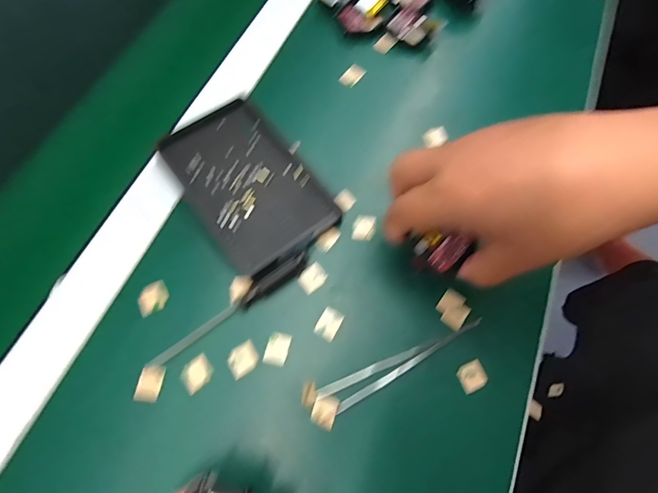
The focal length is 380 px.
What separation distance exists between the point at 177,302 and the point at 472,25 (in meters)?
0.426

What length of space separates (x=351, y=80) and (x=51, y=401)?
0.349 metres

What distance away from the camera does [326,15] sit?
15.06 inches

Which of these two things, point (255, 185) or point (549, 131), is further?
point (255, 185)

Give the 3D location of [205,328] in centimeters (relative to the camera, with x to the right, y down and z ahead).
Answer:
(-8.7, 5.8, 27.1)

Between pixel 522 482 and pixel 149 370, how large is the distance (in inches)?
14.22

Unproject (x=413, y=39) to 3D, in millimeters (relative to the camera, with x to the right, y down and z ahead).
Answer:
(82, -203, 375)

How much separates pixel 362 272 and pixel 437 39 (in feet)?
0.897

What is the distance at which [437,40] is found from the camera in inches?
15.96

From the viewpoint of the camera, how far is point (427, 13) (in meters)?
0.404

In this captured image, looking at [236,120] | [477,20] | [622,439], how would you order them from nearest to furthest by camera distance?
[236,120]
[622,439]
[477,20]

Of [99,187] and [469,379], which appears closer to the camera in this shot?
[469,379]

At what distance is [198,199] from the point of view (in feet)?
0.973

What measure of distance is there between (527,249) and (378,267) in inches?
4.84

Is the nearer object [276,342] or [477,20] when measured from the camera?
[276,342]

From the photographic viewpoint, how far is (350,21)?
1.267 feet

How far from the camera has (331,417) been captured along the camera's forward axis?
0.253 meters

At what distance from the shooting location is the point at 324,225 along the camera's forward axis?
30.2 centimetres

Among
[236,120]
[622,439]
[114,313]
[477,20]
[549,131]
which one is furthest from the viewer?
[477,20]

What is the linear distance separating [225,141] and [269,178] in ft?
0.163

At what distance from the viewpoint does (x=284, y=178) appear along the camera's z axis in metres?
0.308

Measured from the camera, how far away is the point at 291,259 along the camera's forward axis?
28.2 cm

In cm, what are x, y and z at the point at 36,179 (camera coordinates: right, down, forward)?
(-28.7, -6.6, 37.7)
